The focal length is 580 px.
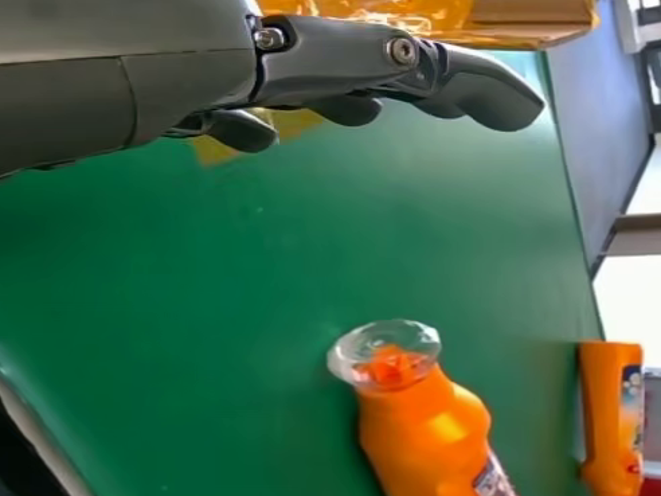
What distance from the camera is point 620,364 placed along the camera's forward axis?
647mm

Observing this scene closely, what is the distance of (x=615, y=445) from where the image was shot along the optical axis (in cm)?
65.5

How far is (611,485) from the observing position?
66.2 centimetres

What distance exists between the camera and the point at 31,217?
200mm

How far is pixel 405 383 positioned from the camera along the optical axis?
312 mm

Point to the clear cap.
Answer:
[383, 350]
